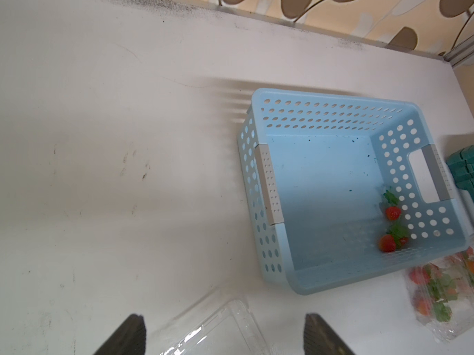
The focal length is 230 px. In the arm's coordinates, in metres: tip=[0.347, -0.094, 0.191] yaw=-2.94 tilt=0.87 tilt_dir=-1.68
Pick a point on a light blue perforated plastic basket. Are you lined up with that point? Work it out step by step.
Light blue perforated plastic basket: pixel (325, 98)
Spot straight below the gripper: (170, 299)
Gap right in the image ≈ 0.171 m
Gap up in the image ≈ 0.228 m
Image right, in the arm's axes = (cos(yaw), sin(yaw)) = (cos(-2.94), sin(-2.94)) = (-0.980, -0.200)
Image up, in the arm's axes = (-sin(yaw), cos(yaw)) = (0.200, -0.980)
Move = gap right · image right + gap up · image up = 0.171 · (-0.980, -0.200) + 0.228 · (0.200, -0.980) = (-0.122, -0.258) m
Target = tip + move = (0.347, -0.094) + (-0.122, -0.258) = (0.225, -0.352) m
Length of the move = √((-0.122)² + (-0.258)²) = 0.285 m
Lined up (within 0.02 m)? 0.285 ≥ 0.02, so no
